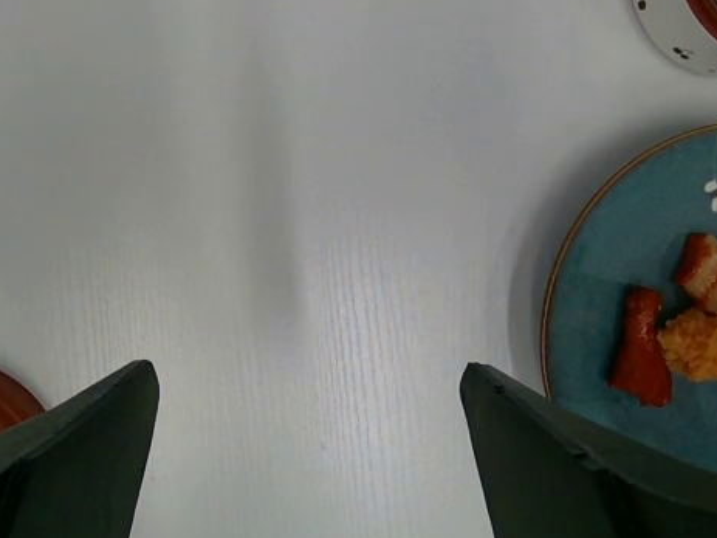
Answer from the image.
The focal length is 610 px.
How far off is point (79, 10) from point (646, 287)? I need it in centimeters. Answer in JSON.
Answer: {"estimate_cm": 32.0}
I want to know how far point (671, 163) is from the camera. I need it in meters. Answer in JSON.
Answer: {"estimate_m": 0.318}
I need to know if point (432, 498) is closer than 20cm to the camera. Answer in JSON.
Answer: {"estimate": false}
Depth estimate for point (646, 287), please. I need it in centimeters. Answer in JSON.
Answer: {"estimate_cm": 33.0}
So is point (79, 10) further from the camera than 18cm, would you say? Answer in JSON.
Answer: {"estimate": true}
